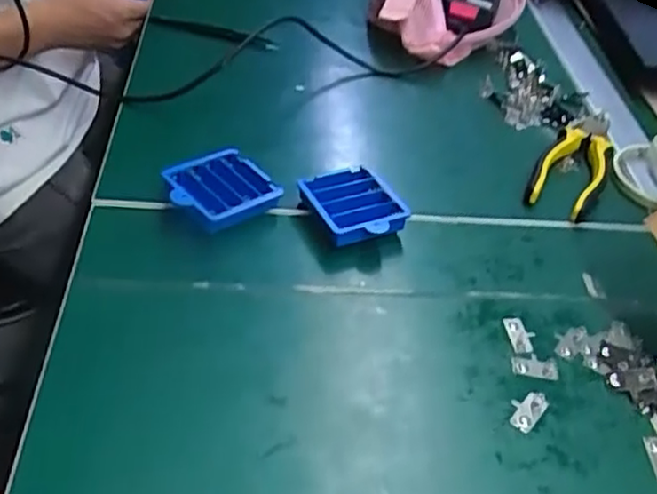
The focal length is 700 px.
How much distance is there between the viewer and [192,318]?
44.4cm

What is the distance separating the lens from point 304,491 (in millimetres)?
371

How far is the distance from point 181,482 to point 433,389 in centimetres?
15.9

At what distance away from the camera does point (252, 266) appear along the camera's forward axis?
486mm

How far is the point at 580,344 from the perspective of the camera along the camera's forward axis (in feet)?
1.532

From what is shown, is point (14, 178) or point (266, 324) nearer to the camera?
point (266, 324)

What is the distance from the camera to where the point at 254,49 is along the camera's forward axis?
64.3 centimetres

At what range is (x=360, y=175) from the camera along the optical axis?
1.767 feet

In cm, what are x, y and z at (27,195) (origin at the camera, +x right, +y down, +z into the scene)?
(-34.2, -5.9, 79.8)

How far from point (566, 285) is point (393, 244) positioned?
0.421 ft

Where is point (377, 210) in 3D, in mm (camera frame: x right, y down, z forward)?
(36, -27, 515)

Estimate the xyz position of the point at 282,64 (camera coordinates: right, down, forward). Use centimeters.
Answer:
(-4.4, -17.7, 67.8)

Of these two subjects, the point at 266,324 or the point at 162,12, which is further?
the point at 162,12

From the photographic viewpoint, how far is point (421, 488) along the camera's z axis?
1.248 feet

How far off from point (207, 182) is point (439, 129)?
0.251 meters

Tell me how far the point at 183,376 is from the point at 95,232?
0.151 m

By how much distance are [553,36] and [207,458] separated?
0.597 meters

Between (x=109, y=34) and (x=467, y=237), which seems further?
(x=109, y=34)

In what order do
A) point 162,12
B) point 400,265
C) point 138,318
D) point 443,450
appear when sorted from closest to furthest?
1. point 443,450
2. point 138,318
3. point 400,265
4. point 162,12

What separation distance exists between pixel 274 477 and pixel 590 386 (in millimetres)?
211

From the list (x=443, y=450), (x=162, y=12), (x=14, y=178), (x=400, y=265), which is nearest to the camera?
(x=443, y=450)

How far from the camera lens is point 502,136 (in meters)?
0.654

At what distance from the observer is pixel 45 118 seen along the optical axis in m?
0.813
